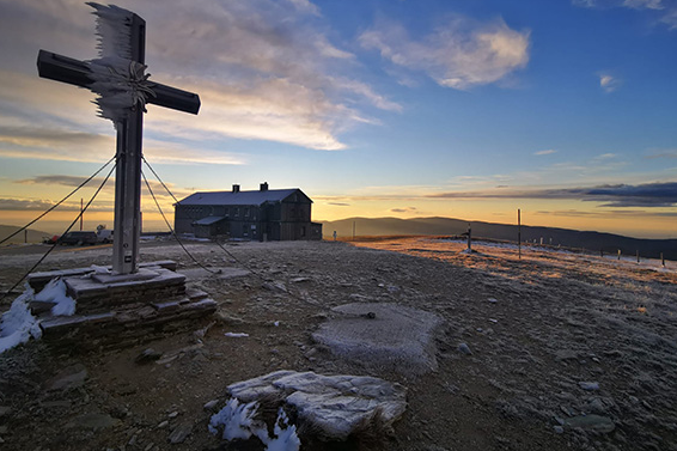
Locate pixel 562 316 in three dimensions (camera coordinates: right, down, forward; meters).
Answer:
(5.80, 2.37, 8.22)

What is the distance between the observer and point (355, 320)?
6729 millimetres

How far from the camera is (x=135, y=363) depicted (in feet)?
15.5

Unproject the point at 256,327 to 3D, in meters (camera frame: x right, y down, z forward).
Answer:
(-1.67, 2.08, 6.33)

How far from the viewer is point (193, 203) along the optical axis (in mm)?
40869

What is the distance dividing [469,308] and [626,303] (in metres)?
5.43

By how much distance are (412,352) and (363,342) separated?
0.84 meters

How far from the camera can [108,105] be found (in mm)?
5934

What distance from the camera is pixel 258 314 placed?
23.1ft

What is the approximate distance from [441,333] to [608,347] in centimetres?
328

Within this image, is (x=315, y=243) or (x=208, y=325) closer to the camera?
(x=208, y=325)

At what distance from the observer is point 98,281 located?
18.6 feet

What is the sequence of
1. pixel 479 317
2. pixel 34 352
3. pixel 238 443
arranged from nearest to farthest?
pixel 238 443 → pixel 34 352 → pixel 479 317

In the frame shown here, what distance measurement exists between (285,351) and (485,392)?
3113 mm

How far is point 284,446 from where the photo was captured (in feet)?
9.77

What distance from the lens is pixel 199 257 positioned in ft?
45.2

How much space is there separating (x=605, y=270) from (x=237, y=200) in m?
34.4

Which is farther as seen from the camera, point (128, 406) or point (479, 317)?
point (479, 317)

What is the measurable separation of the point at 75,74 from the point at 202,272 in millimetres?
6736

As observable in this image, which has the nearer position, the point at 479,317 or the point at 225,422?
the point at 225,422

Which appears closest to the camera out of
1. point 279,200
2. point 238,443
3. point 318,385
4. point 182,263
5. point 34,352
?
point 238,443

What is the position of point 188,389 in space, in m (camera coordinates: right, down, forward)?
(-1.98, 2.16, 4.08)

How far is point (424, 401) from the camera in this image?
417 centimetres
